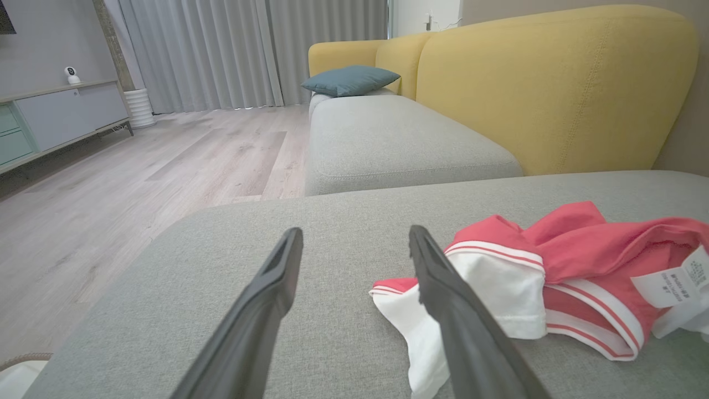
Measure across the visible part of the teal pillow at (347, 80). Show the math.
Real size ~ 65.1 cm
Edge pixels: (302, 84), (399, 77)
Size in the image = sqrt((399 - 302)**2 + (84 - 77)**2) = 97 px
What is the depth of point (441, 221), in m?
0.372
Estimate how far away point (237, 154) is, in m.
1.876
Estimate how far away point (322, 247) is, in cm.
33.8
